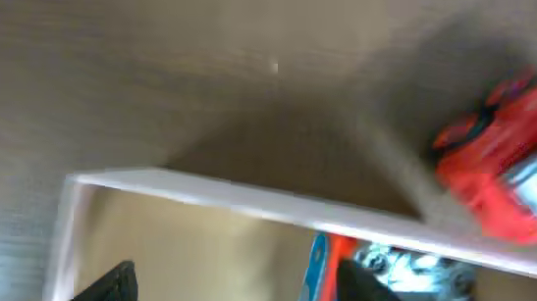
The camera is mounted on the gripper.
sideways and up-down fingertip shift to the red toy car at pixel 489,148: 137 mm right and 8 mm up
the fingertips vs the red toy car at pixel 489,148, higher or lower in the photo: lower
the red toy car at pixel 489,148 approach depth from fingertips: 83 mm
